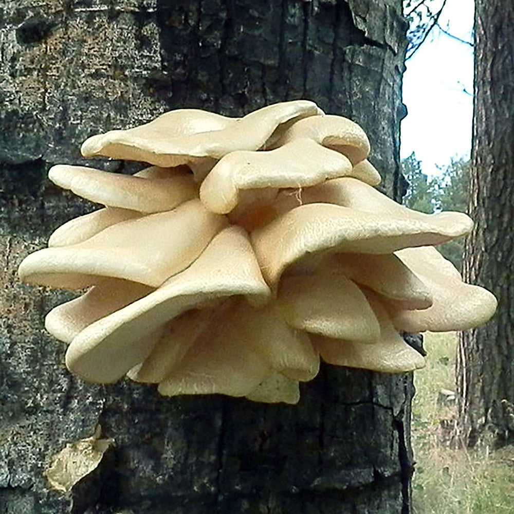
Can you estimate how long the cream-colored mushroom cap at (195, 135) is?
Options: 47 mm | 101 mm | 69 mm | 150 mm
150 mm

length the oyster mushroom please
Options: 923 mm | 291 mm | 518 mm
291 mm

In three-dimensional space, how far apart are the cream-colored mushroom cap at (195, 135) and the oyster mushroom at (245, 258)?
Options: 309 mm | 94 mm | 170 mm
94 mm

